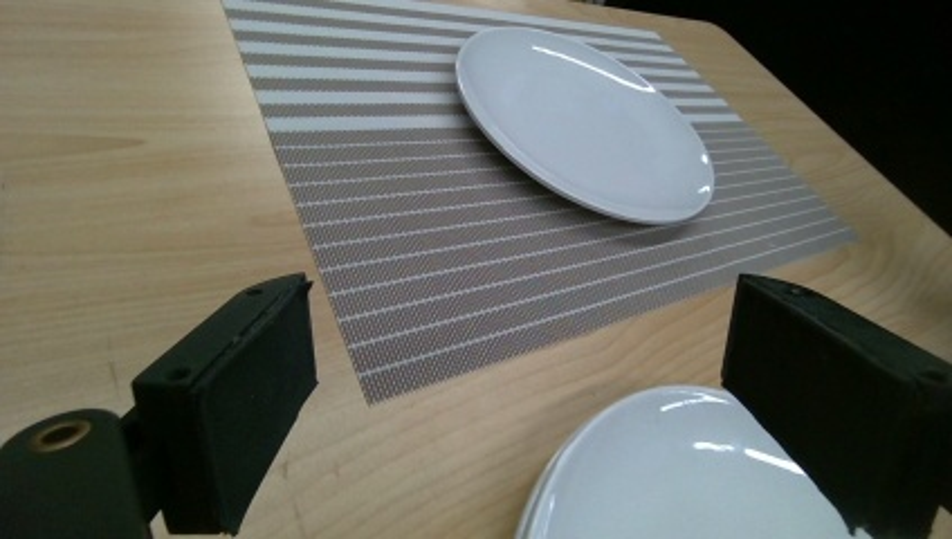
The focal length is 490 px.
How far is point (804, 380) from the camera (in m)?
0.08
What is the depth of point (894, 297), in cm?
38.6
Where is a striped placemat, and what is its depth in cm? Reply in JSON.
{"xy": [474, 270], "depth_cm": 24.4}
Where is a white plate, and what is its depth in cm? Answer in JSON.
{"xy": [575, 117], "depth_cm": 35.3}
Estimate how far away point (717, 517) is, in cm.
20.8
